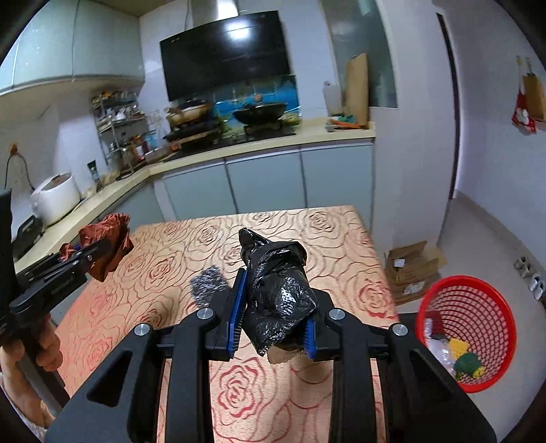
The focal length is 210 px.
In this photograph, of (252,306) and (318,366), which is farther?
(318,366)

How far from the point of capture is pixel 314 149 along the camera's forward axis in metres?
0.94

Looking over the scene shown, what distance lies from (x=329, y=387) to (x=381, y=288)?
0.16 metres

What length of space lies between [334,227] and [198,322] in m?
0.40

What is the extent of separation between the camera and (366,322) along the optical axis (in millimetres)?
230

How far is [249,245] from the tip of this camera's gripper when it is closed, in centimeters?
2.8

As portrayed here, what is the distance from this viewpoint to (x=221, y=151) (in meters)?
0.95

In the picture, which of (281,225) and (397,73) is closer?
(281,225)

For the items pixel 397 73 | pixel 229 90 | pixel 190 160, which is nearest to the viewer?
pixel 397 73

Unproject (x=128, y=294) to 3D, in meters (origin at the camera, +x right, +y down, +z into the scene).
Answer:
(-0.291, 0.143, 0.338)

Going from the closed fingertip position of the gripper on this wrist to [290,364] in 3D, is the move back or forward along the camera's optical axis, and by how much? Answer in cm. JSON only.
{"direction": "forward", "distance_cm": 7.5}

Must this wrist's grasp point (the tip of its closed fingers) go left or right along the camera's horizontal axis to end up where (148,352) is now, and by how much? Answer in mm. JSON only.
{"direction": "left", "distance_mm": 43}

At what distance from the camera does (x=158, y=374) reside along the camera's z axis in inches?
2.11

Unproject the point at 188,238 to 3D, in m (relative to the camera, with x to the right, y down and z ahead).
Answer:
(-0.205, 0.036, 0.488)

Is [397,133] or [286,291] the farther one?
[397,133]

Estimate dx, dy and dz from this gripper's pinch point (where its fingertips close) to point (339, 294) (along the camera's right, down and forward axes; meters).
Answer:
(0.097, 0.065, 0.153)

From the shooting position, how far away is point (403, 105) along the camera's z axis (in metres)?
0.57

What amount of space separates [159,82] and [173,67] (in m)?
0.22

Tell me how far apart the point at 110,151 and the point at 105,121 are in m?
0.21

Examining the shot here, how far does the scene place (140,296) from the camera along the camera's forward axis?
0.33 m

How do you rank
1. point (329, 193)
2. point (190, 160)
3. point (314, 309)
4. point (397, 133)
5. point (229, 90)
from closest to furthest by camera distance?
point (314, 309) < point (397, 133) < point (190, 160) < point (329, 193) < point (229, 90)

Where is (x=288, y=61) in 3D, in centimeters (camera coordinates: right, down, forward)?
(10.8, -105.0, 105.1)

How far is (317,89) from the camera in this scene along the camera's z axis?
1235 mm

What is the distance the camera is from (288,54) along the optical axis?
1095 mm

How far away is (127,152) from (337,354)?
4.572 feet

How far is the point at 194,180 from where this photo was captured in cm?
101.5

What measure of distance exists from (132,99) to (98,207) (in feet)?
3.48
